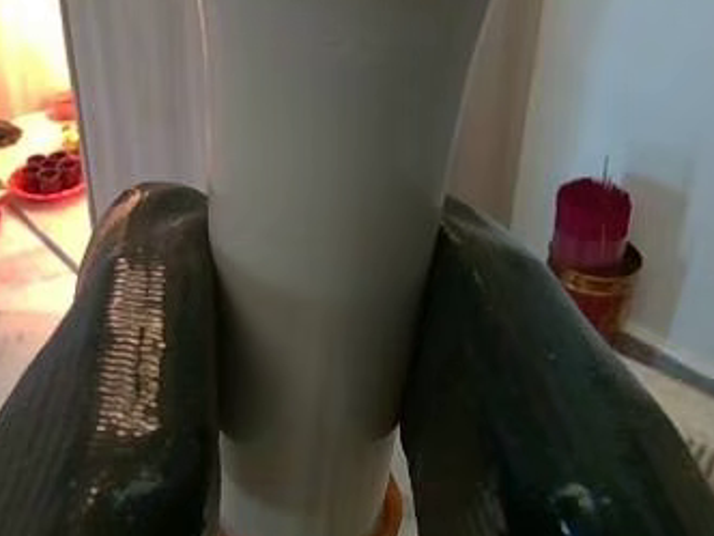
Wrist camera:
(1) Need the farther of the spot at [231, 166] and the spot at [583, 33] from the camera.
A. the spot at [231, 166] B. the spot at [583, 33]
Solution: B
(2) What's the camera depth reading for the spot at [388, 334]?
A. 8 cm B. 17 cm
Solution: A
(3) farther from camera: the spot at [633, 244] or the spot at [338, 207]?
A. the spot at [633, 244] B. the spot at [338, 207]
Solution: A
(4) Estimate how far from the lens the spot at [665, 212] is.
A. 104 cm B. 74 cm
Solution: A
(5) Need depth of the spot at [91, 37] from the camera.
A. 64 cm B. 98 cm
Solution: B
(6) How far would I have to move to get from the spot at [633, 244] to the spot at [338, 207] in a straight line?
A. 234 cm B. 155 cm C. 103 cm
Solution: C
